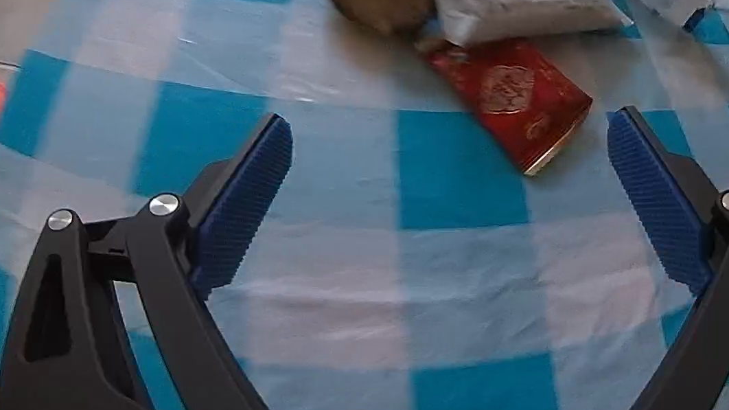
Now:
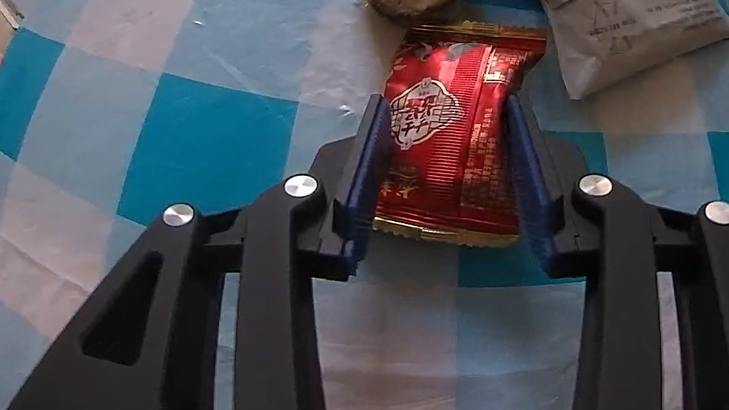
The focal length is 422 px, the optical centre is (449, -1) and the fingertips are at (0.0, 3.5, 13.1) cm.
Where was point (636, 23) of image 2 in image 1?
out of view
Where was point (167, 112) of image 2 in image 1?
[169, 109]
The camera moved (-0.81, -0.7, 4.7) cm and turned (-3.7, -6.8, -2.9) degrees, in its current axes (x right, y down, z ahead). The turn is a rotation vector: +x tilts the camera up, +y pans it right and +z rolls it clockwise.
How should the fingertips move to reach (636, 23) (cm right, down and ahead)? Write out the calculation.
Match in image 1: out of view, so can't triangulate
Estimated depth ≈ 16.0 cm
Right of the camera ≈ 7.6 cm
Down from the camera ≈ 1.0 cm
From the fingertips = (right, down, depth) - fingertips = (7.6, 1.0, 16.0) - (0.0, 3.5, 13.1) = (7.6, -2.5, 2.9) cm
Would the fingertips close on that exact spot? no
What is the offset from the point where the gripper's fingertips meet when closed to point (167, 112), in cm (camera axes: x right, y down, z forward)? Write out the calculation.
Match in image 1: (169, 109)
Lens distortion: too large to triangulate
Estimated depth ≈ 12.0 cm
Right of the camera ≈ -9.9 cm
Down from the camera ≈ 3.9 cm
From the fingertips = (right, down, depth) - fingertips = (-9.9, 3.9, 12.0) - (0.0, 3.5, 13.1) = (-9.9, 0.4, -1.1) cm
Would the fingertips close on that exact spot? no
